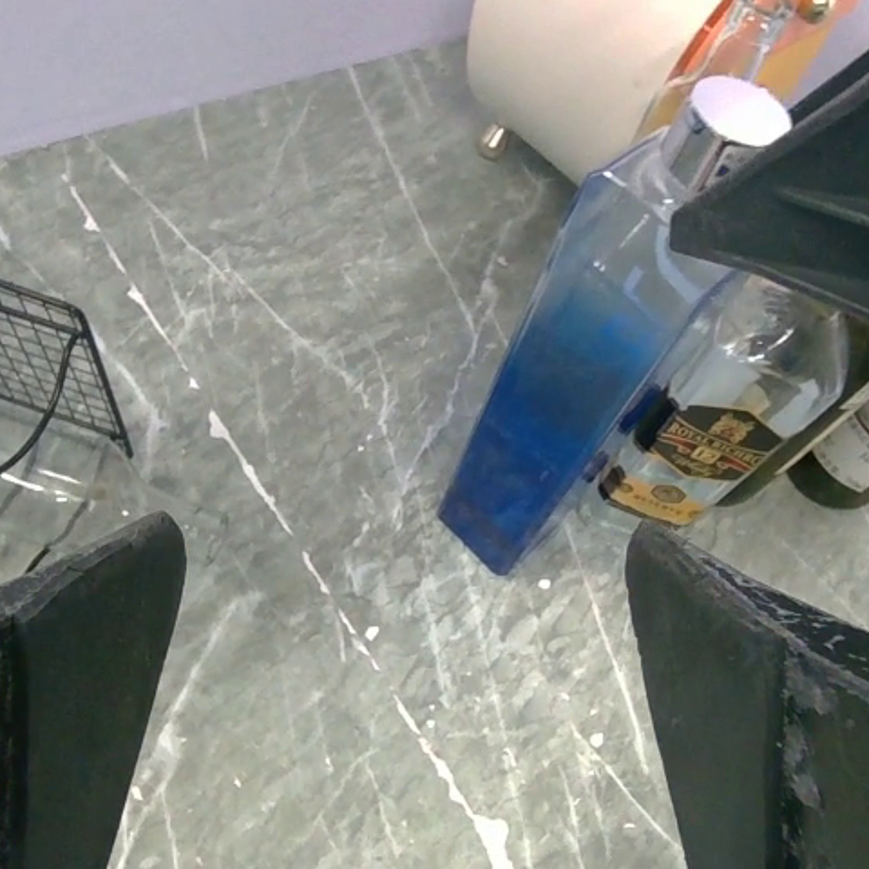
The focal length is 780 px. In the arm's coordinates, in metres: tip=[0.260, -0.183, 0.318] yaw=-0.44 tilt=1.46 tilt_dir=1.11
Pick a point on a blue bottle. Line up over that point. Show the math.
Blue bottle: at (620, 290)
Where the gripper would land: (304, 788)
Error right in the image ≈ 0.086 m
Error up in the image ≈ 0.134 m
Image right, in the arm's axes = (cos(yaw), sin(yaw)) = (cos(-0.44), sin(-0.44)) = (0.905, -0.426)
Image up, in the arm's axes = (-sin(yaw), cos(yaw)) = (0.426, 0.905)
Move = error right × image right + error up × image up = 0.086 × (0.905, -0.426) + 0.134 × (0.426, 0.905) = (0.135, 0.085) m
Goal = tip + move = (0.260, -0.183) + (0.135, 0.085) = (0.395, -0.098) m
Distance to move = √(0.135² + 0.085²) = 0.160 m
Lined up already (within 0.02 m)? 0.160 ≥ 0.02, so no
